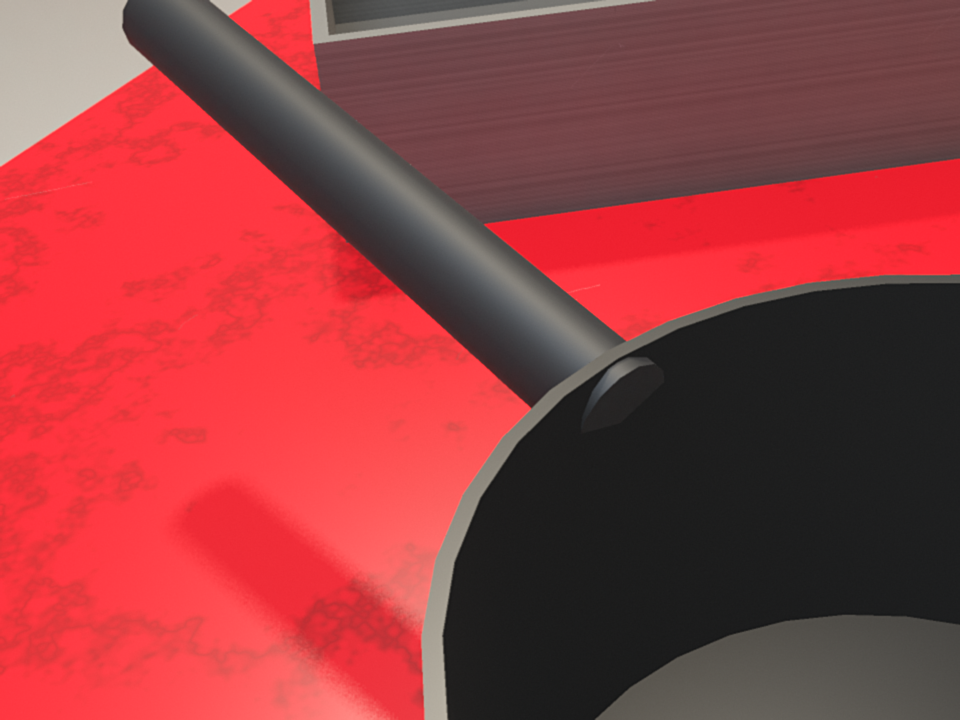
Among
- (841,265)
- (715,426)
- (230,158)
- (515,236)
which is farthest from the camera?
(230,158)

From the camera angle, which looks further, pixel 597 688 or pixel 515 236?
pixel 515 236

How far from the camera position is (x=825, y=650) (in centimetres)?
28.6

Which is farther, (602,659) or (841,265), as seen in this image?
(841,265)

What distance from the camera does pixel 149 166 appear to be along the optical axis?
50.7cm

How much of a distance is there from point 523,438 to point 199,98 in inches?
5.39

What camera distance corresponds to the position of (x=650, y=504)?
0.835 ft

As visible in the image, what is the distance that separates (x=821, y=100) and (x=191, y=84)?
0.235 metres

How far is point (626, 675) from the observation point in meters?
0.278

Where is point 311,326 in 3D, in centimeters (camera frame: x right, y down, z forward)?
(-5.5, -1.1, 41.0)

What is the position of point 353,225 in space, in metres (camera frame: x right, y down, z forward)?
(-0.027, -0.028, 0.266)

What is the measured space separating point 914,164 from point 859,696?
24.8 cm

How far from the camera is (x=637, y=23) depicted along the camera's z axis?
1.360 feet

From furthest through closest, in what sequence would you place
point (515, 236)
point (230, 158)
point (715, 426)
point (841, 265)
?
point (230, 158), point (515, 236), point (841, 265), point (715, 426)

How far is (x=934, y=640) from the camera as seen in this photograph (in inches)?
11.24

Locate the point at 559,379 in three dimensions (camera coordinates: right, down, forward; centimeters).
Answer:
(1.5, 0.4, 23.1)

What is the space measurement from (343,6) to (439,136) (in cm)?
19.8

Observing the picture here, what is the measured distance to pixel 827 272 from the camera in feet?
1.351

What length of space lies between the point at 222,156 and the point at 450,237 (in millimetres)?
282

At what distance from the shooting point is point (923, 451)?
263 mm

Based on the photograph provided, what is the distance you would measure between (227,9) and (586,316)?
3168 mm

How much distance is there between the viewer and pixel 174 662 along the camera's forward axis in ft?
0.993
